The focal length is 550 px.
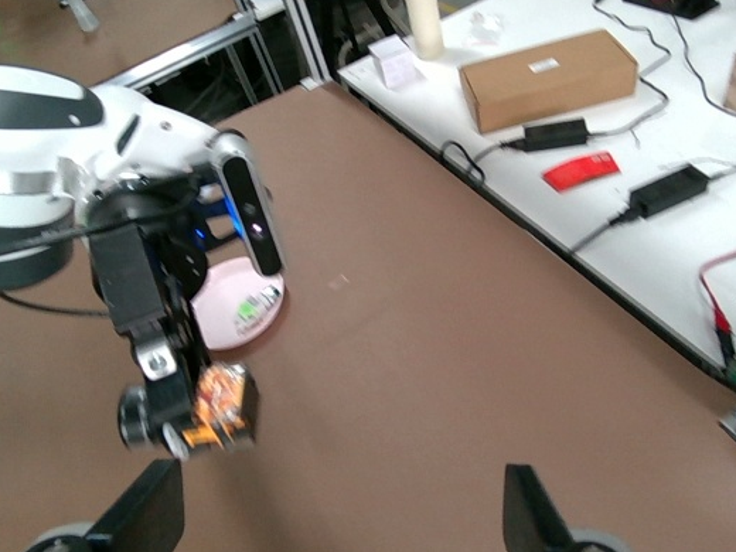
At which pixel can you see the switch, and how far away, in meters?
[218,409], 0.367 meters

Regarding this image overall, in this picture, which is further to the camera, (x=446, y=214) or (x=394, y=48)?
(x=394, y=48)

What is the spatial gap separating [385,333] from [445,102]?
599 mm

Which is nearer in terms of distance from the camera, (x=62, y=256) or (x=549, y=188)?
(x=62, y=256)

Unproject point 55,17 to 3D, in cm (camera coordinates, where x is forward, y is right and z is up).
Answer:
(238.7, -134.7, 111.7)

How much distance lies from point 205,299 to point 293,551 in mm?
442

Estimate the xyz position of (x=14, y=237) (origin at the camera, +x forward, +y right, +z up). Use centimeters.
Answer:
(37.6, -23.9, 2.6)

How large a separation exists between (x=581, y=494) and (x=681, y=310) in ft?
0.92

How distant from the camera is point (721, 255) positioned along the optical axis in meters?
0.72

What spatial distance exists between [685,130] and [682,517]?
65.3 centimetres

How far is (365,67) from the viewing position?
4.412ft

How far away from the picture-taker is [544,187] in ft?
2.96

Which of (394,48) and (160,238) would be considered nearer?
(160,238)

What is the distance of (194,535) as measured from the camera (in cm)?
65.4

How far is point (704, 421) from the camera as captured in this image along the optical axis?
0.58 m

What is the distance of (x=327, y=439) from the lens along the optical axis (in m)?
0.69

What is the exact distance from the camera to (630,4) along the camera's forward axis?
1.22 metres

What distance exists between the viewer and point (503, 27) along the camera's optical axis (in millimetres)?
1305
